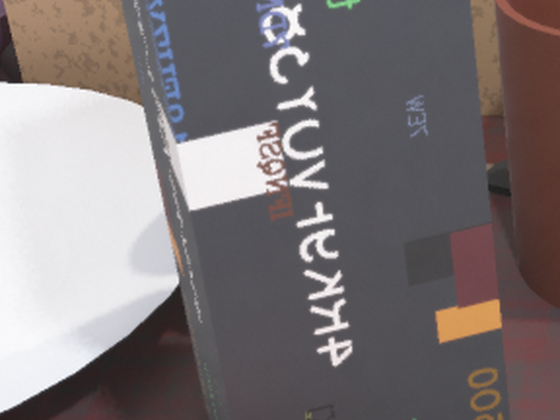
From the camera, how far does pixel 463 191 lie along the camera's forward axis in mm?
398

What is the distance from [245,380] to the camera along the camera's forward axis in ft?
1.338

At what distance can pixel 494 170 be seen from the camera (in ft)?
1.969

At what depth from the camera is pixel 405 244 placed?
1.314ft

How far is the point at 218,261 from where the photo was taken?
39.1cm

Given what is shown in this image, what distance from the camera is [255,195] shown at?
386 millimetres
